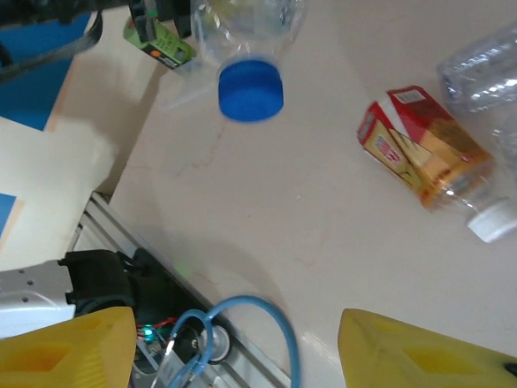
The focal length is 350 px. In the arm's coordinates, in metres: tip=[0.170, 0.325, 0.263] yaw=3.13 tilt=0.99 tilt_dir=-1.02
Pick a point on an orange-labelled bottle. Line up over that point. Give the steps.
Orange-labelled bottle: pixel (420, 157)
Spot straight below the gripper: (429, 319)
Offset right in the picture ≈ 0.022 m, after correcting for the viewing angle (in raw pixels, the point is left of the landing spot)
Offset up in the picture ≈ 0.114 m
Picture right, in the arm's axes = (cos(yaw), sin(yaw)) = (cos(3.13), sin(3.13)) = (-1.000, 0.012)
Picture up, in the arm's axes = (-sin(yaw), cos(yaw)) = (-0.012, -1.000)
Move = offset right * picture right + offset up * picture up = 0.022 * (-1.000, 0.012) + 0.114 * (-0.012, -1.000) = (-0.023, -0.114) m
Target = tip + move = (0.170, 0.325) + (-0.023, -0.114) = (0.147, 0.211) m
Distance to move = sqrt((-0.023)^2 + (-0.114)^2) = 0.116 m
Already lined up (within 0.02 m)? 0.116 >= 0.02, so no
